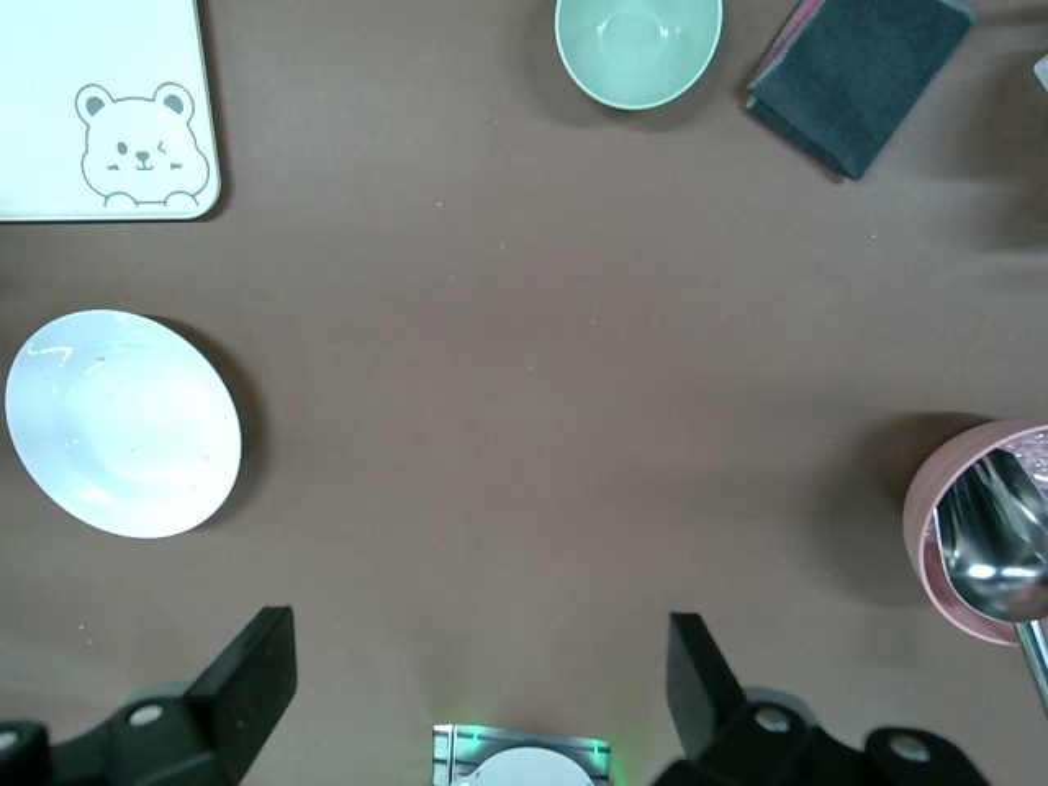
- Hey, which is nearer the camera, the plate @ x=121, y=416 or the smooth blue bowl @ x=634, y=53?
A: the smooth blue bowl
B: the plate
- A
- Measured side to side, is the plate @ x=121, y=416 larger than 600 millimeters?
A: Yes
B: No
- B
